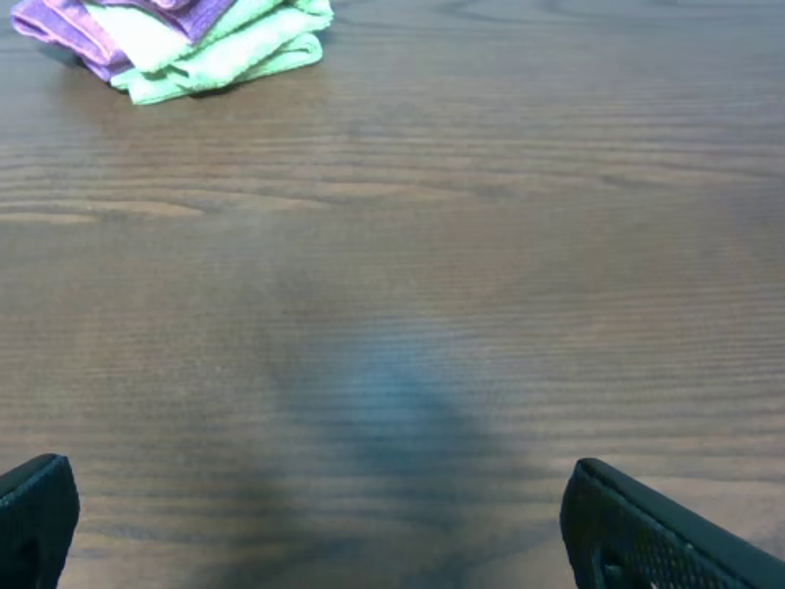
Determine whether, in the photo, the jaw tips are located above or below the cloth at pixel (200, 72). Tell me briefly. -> In the photo, the jaw tips are below the cloth at pixel (200, 72).
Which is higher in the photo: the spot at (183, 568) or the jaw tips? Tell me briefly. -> In the photo, the jaw tips appear higher than the spot at (183, 568).
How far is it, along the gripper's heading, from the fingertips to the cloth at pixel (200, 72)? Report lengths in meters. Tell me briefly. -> About 0.33 m along the axis.
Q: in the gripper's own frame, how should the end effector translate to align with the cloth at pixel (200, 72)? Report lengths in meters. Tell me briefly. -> Correction is 0.08 m left and 0.05 m up.
